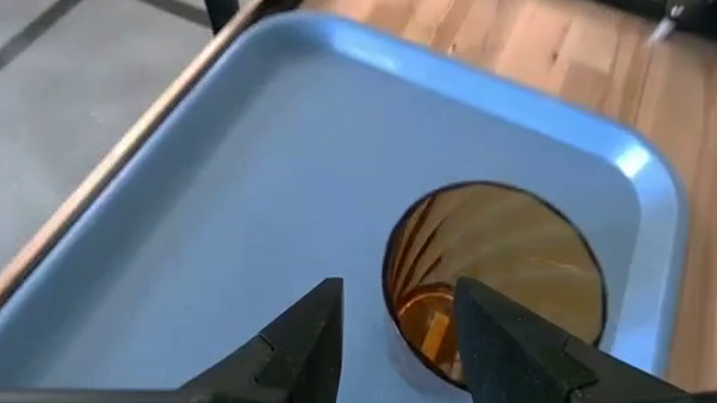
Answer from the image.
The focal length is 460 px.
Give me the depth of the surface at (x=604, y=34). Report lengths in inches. 16.5 inches.
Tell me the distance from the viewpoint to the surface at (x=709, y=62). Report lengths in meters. 0.406 meters.
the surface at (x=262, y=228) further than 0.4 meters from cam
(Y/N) N.
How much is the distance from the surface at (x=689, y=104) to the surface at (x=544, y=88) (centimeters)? 12.5 centimeters.
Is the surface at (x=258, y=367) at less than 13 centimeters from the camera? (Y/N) Y.
